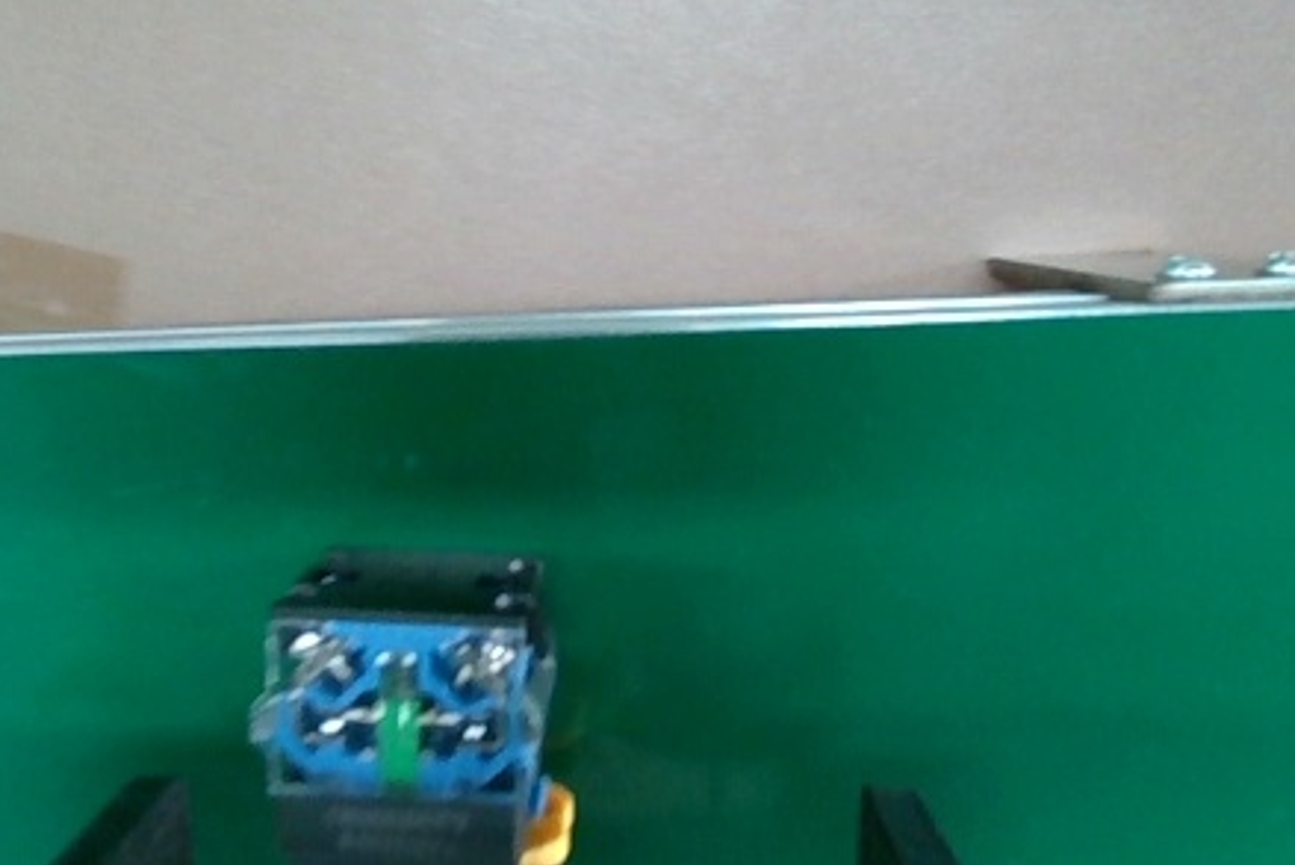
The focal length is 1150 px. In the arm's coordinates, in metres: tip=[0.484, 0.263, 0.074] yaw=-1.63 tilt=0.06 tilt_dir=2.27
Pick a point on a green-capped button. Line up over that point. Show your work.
Green-capped button: pixel (402, 751)
Where the gripper would land: (534, 813)
Error right in the picture ≈ -0.013 m
Error up in the picture ≈ 0.020 m
Picture right, in the arm's axes = (cos(yaw), sin(yaw)) = (cos(-1.63), sin(-1.63)) = (-0.059, -0.998)
Picture up, in the arm's axes = (-sin(yaw), cos(yaw)) = (0.998, -0.059)
Move = error right × picture right + error up × picture up = -0.013 × (-0.059, -0.998) + 0.020 × (0.998, -0.059) = (0.021, 0.012) m
Goal = tip + move = (0.484, 0.263) + (0.021, 0.012) = (0.505, 0.275) m
Distance to move = √(0.021² + 0.012²) = 0.024 m
Lined up already (within 0.02 m)? 0.024 ≥ 0.02, so no
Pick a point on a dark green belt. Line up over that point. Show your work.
Dark green belt: pixel (1075, 630)
Where the gripper would land: (534, 813)
Error right in the picture ≈ 0.079 m
Error up in the picture ≈ 0.025 m
Picture right, in the arm's axes = (cos(yaw), sin(yaw)) = (cos(-1.63), sin(-1.63)) = (-0.059, -0.998)
Picture up, in the arm's axes = (-sin(yaw), cos(yaw)) = (0.998, -0.059)
Move = error right × picture right + error up × picture up = 0.079 × (-0.059, -0.998) + 0.025 × (0.998, -0.059) = (0.020, -0.080) m
Goal = tip + move = (0.484, 0.263) + (0.020, -0.080) = (0.504, 0.183) m
Distance to move = √(0.020² + (-0.080)²) = 0.082 m
Lined up already (within 0.02 m)? 0.082 ≥ 0.02, so no
